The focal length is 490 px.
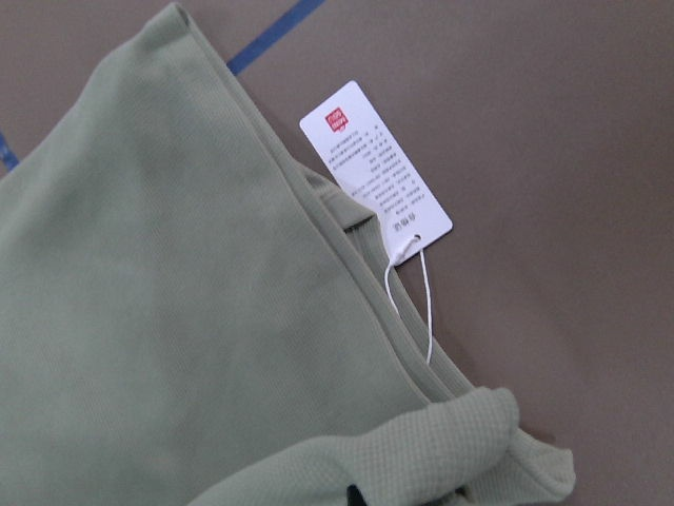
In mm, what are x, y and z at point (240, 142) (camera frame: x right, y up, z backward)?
(-57, 64, -286)

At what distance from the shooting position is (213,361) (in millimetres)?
295

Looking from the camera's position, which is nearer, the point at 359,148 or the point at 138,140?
the point at 359,148

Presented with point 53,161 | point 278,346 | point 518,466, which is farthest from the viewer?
point 53,161

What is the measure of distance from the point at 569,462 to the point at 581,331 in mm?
67

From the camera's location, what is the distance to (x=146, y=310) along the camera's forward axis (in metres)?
0.301

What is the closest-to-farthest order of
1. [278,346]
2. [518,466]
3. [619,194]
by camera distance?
[518,466], [619,194], [278,346]

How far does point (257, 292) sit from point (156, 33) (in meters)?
0.171

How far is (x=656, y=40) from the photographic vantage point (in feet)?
0.806

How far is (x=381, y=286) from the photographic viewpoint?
272 mm

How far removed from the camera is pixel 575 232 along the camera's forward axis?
0.254 m

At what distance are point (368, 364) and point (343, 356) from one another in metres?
0.014

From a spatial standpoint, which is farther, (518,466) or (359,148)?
(359,148)

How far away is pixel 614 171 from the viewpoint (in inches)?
9.85

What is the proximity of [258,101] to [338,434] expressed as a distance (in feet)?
0.652

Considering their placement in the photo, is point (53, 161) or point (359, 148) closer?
point (359, 148)

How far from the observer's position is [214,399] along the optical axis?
295 mm

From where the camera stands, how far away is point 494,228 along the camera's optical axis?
0.858 ft

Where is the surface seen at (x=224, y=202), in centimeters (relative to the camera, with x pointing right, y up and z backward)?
(-6.7, 2.9, -28.9)

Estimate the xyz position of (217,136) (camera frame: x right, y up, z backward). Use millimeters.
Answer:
(-72, 68, -289)

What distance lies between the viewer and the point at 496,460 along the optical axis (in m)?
0.163

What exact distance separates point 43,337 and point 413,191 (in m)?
0.254

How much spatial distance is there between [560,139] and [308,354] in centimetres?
18.0
